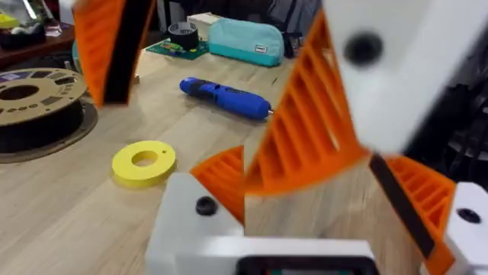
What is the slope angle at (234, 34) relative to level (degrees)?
60°
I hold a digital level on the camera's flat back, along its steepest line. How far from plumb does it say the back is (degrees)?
35°
